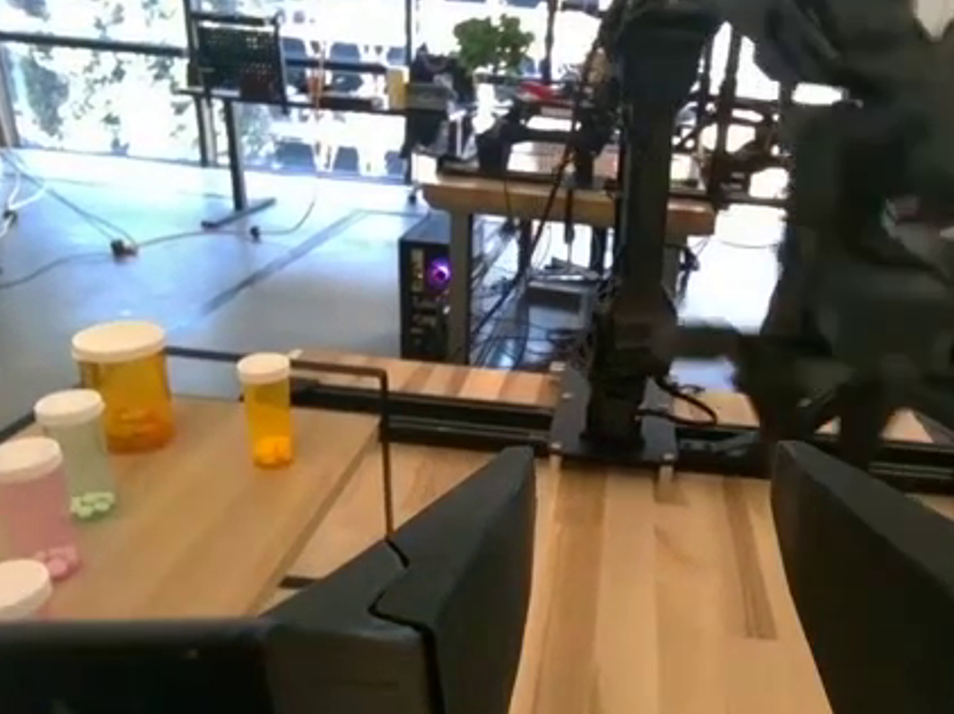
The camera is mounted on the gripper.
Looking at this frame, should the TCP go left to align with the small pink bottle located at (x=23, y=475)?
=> Yes
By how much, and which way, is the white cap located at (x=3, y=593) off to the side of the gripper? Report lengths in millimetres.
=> Approximately 197 mm to the left.
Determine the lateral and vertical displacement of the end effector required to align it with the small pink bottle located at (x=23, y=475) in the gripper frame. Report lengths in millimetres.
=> The gripper should go 244 mm to the left and 96 mm down.
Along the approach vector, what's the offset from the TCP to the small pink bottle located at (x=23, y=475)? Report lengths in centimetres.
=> Approximately 16.7 cm.
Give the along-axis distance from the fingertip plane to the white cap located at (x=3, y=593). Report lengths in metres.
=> 0.094 m or so.
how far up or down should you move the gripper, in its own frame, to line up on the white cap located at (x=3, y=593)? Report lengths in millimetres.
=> The up/down move of the end effector in its own frame that lines it up with the white cap located at (x=3, y=593) is 97 mm down.
